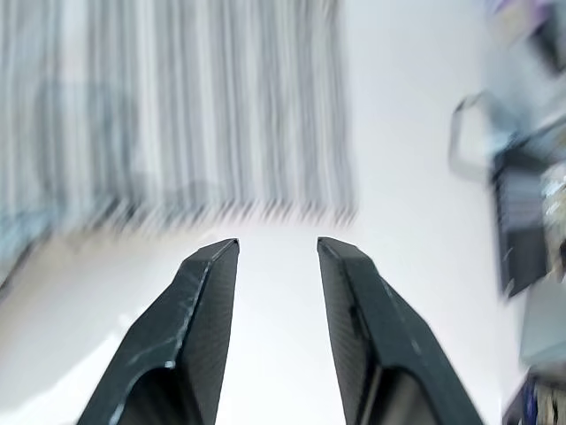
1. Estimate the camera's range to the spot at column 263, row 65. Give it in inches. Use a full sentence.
The image puts the spot at column 263, row 65 at a depth of 8.3 in.
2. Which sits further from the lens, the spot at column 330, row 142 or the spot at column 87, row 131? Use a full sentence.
Of the spot at column 87, row 131 and the spot at column 330, row 142, the more remote from the camera is the spot at column 330, row 142.
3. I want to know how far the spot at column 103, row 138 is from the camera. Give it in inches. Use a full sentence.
From the viewpoint of this photo, the spot at column 103, row 138 is 5.9 in away.
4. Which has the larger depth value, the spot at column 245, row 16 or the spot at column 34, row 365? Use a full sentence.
Of the spot at column 245, row 16 and the spot at column 34, row 365, the one farther from the camera is the spot at column 245, row 16.
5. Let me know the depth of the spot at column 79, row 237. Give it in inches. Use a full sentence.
In camera coordinates, the spot at column 79, row 237 has a depth of 5.5 in.
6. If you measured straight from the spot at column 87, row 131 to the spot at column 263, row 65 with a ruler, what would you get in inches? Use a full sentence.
The direct distance between the spot at column 87, row 131 and the spot at column 263, row 65 works out to 5.4 in.
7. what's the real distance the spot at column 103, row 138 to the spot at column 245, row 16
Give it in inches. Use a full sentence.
The estimated distance from the spot at column 245, row 16 to the spot at column 103, row 138 is 5.6 in.
